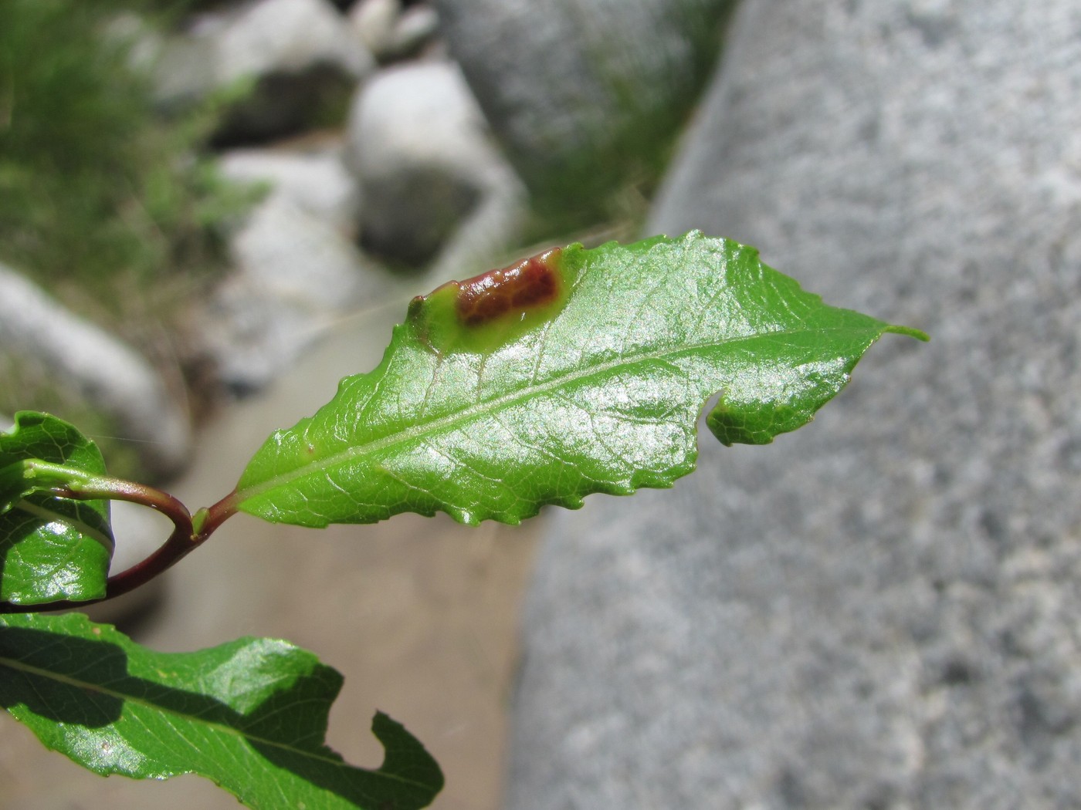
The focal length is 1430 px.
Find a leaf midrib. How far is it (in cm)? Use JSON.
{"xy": [507, 403], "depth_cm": 12.6}
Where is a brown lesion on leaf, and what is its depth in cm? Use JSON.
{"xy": [492, 305], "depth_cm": 12.8}
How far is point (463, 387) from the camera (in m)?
0.128
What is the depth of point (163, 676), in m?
0.129
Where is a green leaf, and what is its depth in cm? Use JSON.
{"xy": [564, 383], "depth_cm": 12.6}
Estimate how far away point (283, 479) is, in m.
0.128
